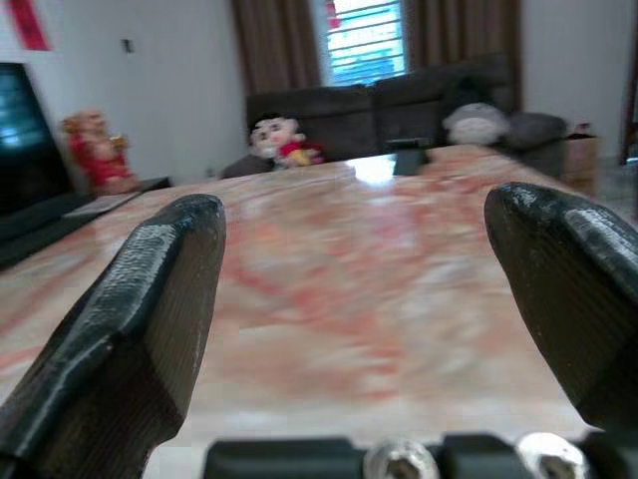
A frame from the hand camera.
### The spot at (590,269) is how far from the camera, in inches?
2.5 in

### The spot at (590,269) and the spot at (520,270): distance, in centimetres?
2.2 cm

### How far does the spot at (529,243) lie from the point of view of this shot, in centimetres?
7.9 cm

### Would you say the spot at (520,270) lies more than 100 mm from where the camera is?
no

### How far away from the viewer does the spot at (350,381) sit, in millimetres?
277 mm

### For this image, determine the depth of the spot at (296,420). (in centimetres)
25.2 cm

